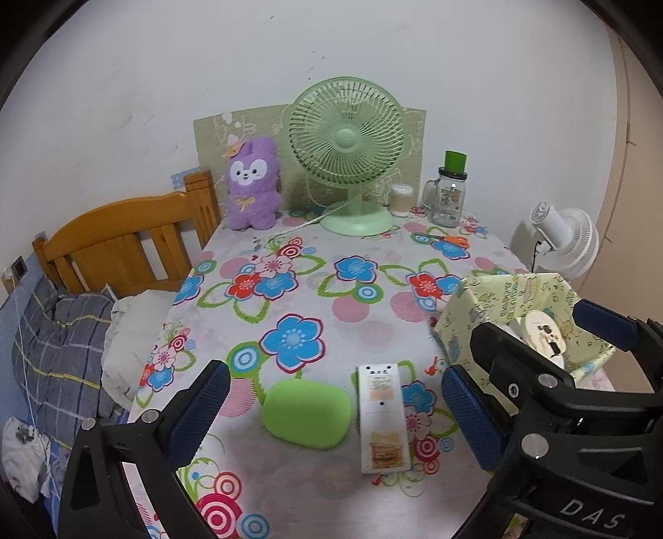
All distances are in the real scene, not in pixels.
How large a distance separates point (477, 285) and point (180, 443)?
0.967 feet

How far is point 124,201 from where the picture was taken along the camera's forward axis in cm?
52.2

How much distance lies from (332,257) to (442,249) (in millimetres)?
233

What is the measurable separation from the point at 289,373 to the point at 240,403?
6.8 cm

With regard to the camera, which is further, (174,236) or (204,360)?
(174,236)

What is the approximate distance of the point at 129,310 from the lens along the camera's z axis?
451 millimetres

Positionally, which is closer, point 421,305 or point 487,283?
point 487,283

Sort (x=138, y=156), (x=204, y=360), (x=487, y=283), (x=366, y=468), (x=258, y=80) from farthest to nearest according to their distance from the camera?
(x=138, y=156) > (x=258, y=80) > (x=204, y=360) > (x=487, y=283) > (x=366, y=468)

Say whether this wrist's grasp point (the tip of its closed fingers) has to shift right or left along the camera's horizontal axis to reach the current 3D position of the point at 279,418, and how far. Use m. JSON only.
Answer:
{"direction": "left", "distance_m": 0.056}

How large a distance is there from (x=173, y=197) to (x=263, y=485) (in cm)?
67.0

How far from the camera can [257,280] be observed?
0.42 metres

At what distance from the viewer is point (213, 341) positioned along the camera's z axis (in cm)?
31.7

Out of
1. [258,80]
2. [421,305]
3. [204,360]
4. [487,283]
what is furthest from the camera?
[258,80]

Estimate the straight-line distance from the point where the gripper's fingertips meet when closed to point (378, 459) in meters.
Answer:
0.13

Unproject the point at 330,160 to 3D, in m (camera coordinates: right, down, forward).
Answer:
(-0.006, -0.225, 0.403)

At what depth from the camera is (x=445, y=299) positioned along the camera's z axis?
377 mm

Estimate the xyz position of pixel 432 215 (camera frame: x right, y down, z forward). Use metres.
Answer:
(0.245, -0.185, 0.583)

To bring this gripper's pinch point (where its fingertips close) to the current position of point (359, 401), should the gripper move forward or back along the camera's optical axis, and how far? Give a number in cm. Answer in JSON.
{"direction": "forward", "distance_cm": 10.6}

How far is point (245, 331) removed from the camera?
0.33m

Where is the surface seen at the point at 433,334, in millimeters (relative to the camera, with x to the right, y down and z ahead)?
(134, 61, 324)

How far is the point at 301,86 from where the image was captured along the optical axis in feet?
1.51

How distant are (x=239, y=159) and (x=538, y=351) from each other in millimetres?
668

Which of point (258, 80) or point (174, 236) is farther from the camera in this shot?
point (174, 236)

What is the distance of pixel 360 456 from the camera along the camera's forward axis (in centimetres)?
20.7

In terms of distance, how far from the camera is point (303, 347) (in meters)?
0.31

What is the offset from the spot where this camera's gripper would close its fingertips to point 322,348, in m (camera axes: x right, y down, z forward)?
(-0.014, 0.038, 0.181)

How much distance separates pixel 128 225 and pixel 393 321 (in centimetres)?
77.2
